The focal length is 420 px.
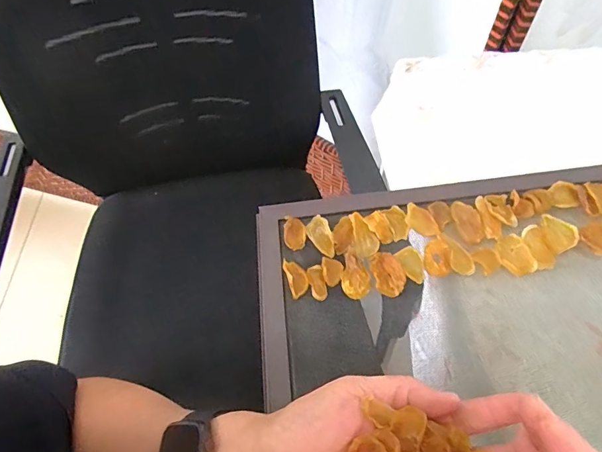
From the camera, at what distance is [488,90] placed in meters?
0.507

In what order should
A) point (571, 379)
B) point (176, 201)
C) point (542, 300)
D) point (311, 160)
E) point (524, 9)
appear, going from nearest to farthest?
point (571, 379) < point (542, 300) < point (524, 9) < point (176, 201) < point (311, 160)

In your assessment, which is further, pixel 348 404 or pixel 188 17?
pixel 188 17

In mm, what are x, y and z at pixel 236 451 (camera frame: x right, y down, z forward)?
(-36, 125, 228)

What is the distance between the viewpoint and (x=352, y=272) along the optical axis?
0.346m

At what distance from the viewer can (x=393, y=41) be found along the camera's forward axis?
72.8cm

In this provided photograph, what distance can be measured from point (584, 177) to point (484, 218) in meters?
0.104

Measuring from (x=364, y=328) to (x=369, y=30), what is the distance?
615 mm

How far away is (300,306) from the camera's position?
340mm

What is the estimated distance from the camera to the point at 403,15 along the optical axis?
69.2 centimetres

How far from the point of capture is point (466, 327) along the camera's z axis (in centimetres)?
33.4

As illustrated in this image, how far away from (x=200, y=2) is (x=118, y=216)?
390 mm

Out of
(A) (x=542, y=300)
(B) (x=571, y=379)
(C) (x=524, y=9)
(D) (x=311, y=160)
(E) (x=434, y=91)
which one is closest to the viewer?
(B) (x=571, y=379)

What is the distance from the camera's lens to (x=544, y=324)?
1.086ft

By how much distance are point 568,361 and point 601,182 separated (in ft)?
0.526

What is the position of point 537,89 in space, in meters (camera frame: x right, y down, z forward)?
(0.285, -0.165, 0.510)

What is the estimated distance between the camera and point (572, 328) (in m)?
0.330

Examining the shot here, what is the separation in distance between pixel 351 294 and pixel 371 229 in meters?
0.059

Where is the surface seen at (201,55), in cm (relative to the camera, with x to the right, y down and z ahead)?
(-16.8, -28.7, 70.6)

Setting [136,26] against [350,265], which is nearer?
[350,265]

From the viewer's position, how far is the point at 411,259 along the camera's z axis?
351 mm

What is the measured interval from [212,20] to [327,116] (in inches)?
9.03
